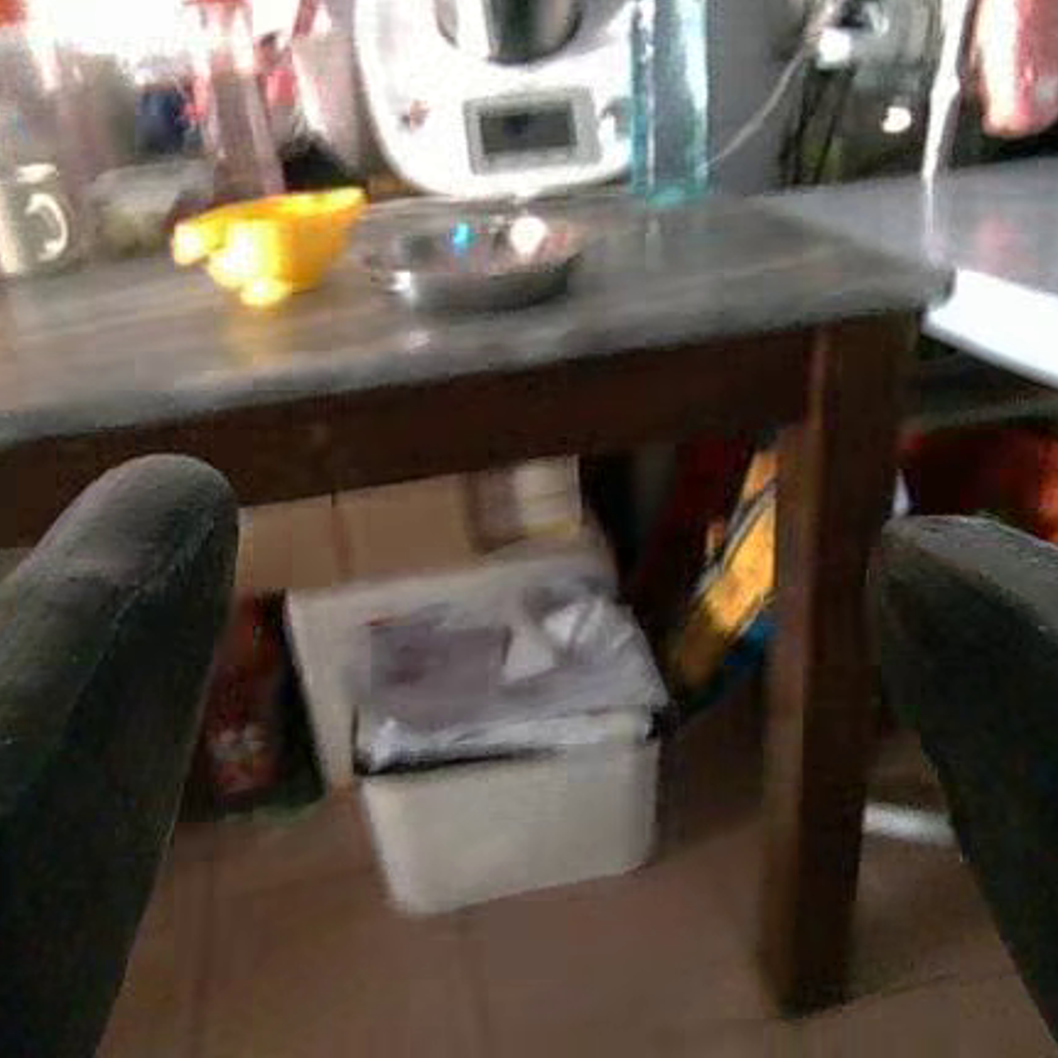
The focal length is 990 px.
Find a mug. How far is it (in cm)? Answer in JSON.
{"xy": [23, 209], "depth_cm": 82.0}
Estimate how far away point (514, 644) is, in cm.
103.5
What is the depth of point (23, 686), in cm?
6.4
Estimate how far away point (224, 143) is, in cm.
99.4
